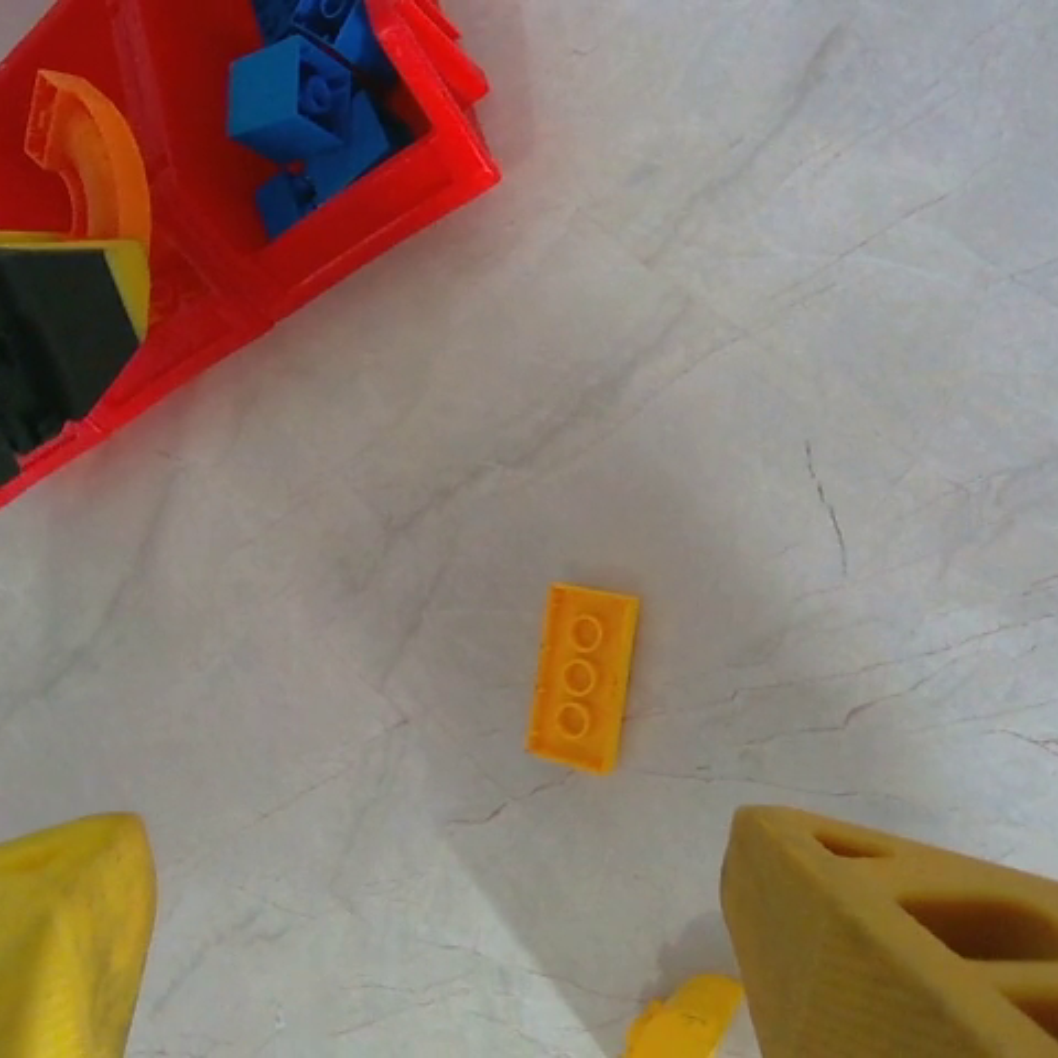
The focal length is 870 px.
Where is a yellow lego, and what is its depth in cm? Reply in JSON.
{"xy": [587, 649], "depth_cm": 31.0}
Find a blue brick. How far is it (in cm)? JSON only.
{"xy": [287, 115], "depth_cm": 33.2}
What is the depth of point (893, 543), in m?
0.268
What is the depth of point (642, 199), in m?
0.320
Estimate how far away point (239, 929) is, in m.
0.416
